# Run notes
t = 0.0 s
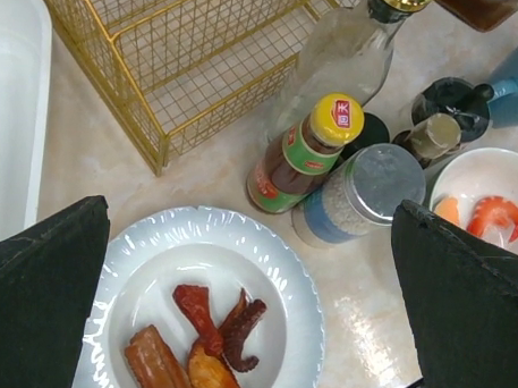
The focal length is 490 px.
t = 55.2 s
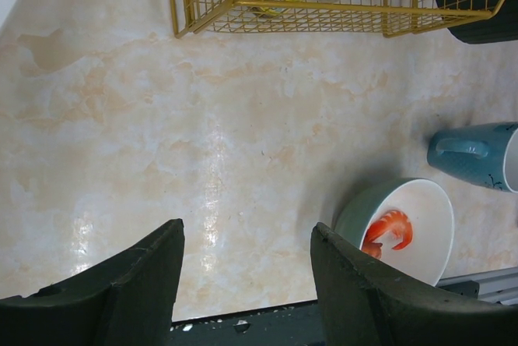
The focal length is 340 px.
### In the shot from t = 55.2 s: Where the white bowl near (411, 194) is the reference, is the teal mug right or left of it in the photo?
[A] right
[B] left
A

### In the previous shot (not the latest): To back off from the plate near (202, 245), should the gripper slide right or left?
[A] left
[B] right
B

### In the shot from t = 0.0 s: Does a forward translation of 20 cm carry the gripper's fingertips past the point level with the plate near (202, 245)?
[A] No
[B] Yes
B

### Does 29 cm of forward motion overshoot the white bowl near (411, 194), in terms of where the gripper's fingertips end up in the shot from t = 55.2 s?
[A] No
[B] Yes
B

